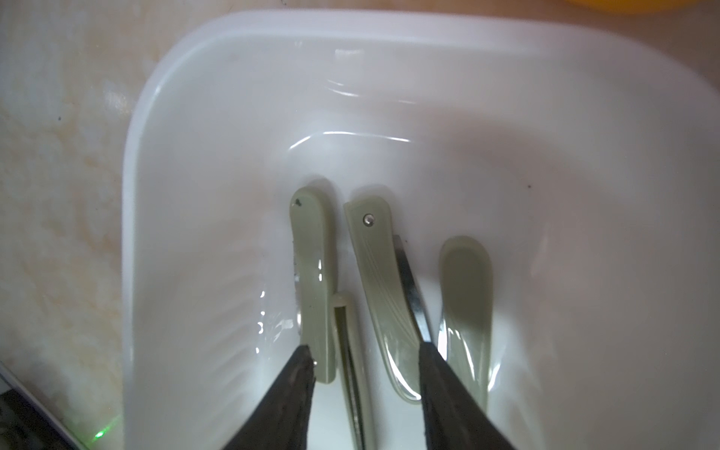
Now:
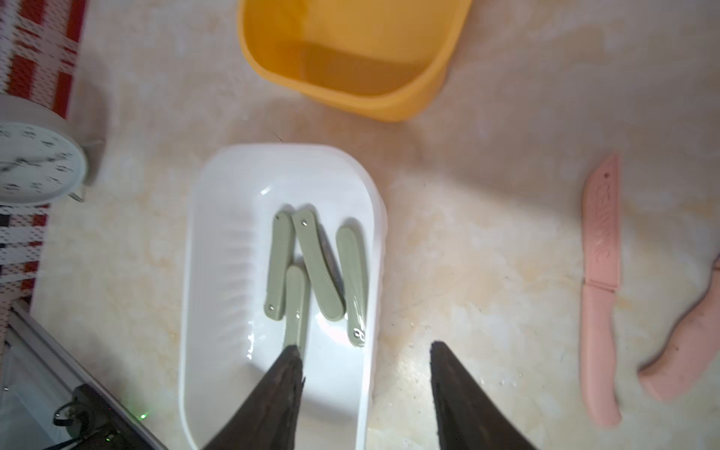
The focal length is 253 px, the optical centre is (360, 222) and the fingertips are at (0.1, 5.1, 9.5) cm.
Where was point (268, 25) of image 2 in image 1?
out of view
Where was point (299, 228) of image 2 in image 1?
[357, 229]
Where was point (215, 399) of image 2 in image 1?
out of view
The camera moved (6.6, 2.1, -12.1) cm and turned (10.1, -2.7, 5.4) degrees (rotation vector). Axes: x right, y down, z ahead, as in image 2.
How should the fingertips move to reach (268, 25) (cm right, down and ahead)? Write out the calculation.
Match in image 1: out of view, so can't triangulate
Estimated depth ≈ 20.8 cm
Right of the camera ≈ -7.6 cm
Down from the camera ≈ -15.2 cm
Offset = (right, down, depth) − fingertips = (-7.6, -15.2, 20.8) − (0.1, 5.1, 9.5) = (-7.7, -20.3, 11.3) cm
Is that point where the fingertips would close? no
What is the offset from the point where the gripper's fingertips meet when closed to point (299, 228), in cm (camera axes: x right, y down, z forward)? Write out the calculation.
Match in image 1: (357, 229)
Lens distortion: small
With the camera's turn undone = (357, 229) rotated by (-10.1, 2.7, -5.4) degrees = (372, 274)
Parallax in x = 372 − 299 = 73 px
Pixels from centre = 372 − 360 = 12 px
Depth = (focal length × move right − pixels from centre × move ahead) / parallax = (253 × 6.6 − 12 × (-12.1)) / 73 = (1669.8 − (-145.2)) / 73 = 1815 / 73 = 24.9 cm
Right of the camera = (x − centre x) × depth / focal length = (299 − 360) × 24.9 / 253 = -6.0 cm
Down from the camera = (y − centre y) × depth / focal length = (228 − 222) × 24.9 / 253 = 0.6 cm
Offset = (right, down, depth) − fingertips = (-6.0, 0.6, 24.9) − (0.1, 5.1, 9.5) = (-6.1, -4.5, 15.4) cm
Is that point where the fingertips would close? no
